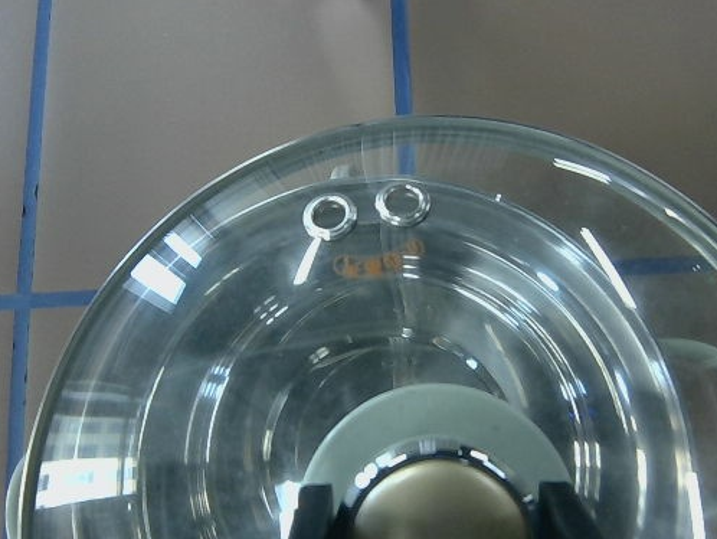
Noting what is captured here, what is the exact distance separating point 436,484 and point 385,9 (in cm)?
36.6

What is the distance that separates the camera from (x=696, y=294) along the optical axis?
206 millimetres

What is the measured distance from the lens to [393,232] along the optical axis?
223 mm

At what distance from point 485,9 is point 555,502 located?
0.368m

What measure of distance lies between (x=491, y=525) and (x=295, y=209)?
0.125 m

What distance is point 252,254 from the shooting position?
0.229 metres

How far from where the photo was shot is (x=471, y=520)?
0.145 metres

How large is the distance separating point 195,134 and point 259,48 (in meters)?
0.072

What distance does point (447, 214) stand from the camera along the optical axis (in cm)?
22.1

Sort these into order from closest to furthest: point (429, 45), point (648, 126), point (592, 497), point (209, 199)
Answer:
point (592, 497), point (209, 199), point (648, 126), point (429, 45)

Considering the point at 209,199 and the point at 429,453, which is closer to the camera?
the point at 429,453

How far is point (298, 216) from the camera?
0.229 metres

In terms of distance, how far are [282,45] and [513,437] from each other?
1.125 ft

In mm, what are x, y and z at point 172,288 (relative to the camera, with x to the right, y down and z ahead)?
(-62, 7, 227)

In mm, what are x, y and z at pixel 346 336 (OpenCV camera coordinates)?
(-4, 23, 227)

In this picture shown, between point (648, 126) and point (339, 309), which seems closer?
point (339, 309)

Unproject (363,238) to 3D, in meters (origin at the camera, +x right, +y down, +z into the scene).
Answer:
(0.002, -0.010, 0.224)

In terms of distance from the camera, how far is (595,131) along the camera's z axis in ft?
1.340

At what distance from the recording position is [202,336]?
0.739 feet

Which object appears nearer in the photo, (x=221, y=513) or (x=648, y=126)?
(x=221, y=513)

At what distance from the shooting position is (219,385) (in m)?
0.224

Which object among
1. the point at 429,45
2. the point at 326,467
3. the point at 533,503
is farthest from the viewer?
the point at 429,45

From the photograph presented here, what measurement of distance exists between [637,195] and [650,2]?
0.891 feet
